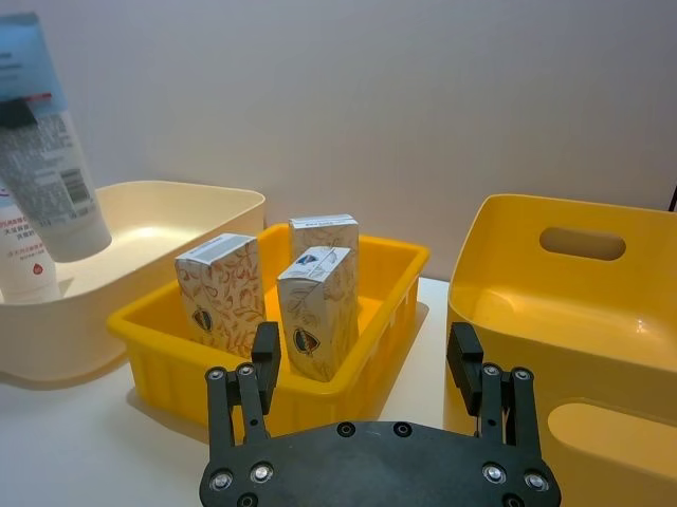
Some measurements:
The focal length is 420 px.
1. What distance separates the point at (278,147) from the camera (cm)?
54.6
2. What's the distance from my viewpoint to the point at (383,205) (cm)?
51.6
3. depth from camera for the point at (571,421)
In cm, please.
31.1
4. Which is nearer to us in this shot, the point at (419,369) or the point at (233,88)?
point at (419,369)
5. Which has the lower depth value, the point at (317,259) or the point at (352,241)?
point at (317,259)
